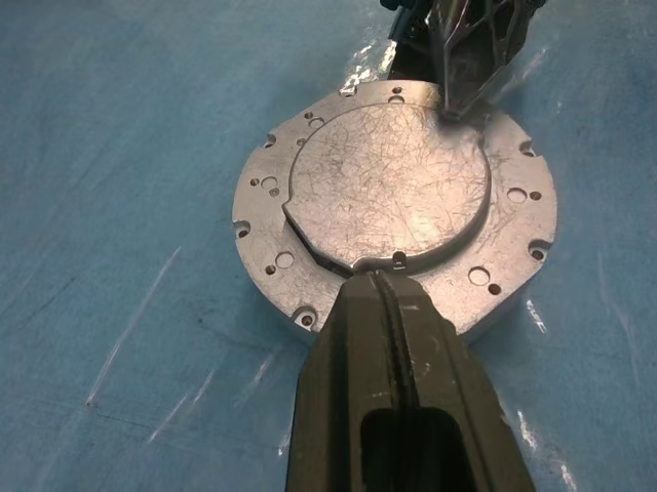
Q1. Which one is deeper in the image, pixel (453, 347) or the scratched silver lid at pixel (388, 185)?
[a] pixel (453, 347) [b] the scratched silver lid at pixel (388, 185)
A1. b

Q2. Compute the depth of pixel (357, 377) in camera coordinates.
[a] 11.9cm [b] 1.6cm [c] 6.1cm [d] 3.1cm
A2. c

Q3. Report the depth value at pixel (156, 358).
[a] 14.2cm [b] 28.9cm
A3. a

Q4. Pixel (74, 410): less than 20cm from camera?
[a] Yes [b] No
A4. a

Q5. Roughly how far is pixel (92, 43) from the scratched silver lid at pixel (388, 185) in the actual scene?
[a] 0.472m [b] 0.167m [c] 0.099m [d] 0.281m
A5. d

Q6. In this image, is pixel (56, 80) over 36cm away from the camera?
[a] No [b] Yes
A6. a

